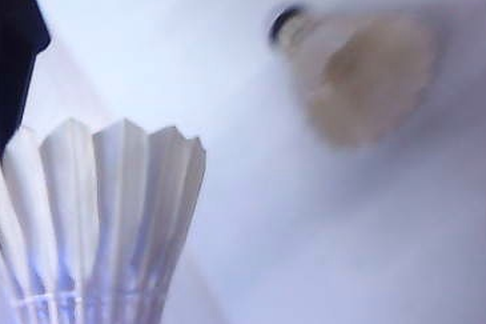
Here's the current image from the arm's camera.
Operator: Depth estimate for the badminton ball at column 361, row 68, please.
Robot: That's 27.9 cm.
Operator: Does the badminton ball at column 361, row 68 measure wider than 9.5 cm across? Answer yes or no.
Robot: no
